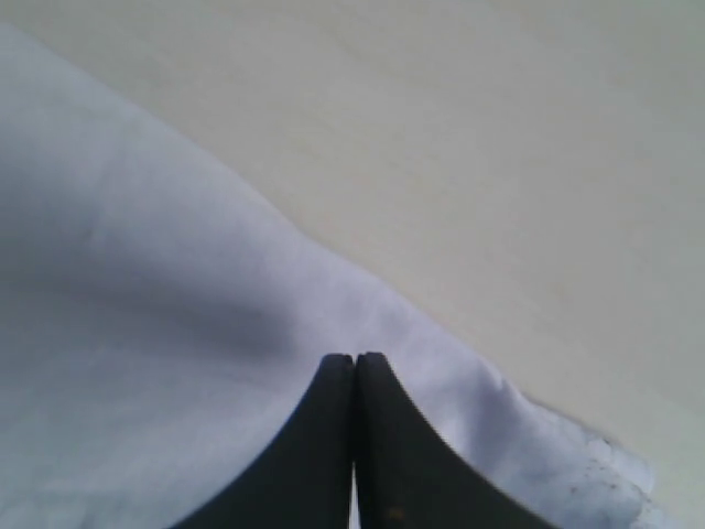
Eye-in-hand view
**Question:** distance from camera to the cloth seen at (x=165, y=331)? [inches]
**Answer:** 5.8 inches

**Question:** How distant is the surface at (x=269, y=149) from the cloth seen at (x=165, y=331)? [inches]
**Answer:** 2.4 inches

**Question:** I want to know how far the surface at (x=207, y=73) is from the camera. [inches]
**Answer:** 6.5 inches

